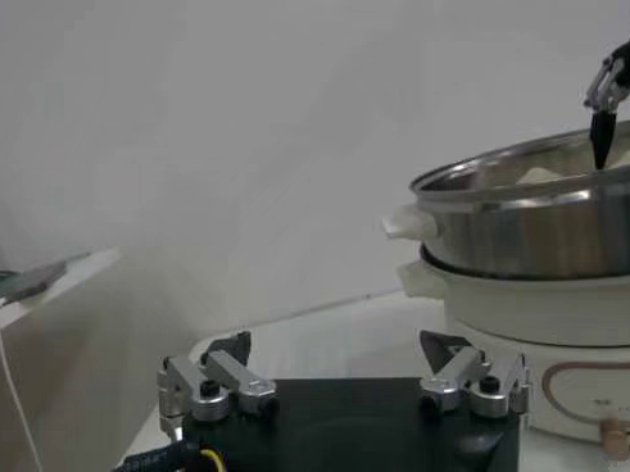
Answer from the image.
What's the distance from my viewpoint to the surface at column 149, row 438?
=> 518 mm
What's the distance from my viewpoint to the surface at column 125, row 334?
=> 799 mm
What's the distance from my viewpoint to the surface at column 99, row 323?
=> 796 mm
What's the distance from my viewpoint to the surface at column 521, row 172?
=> 515 mm
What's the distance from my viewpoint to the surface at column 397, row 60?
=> 689 mm
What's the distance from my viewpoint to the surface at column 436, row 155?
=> 719 mm
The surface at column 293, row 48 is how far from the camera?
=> 689 mm
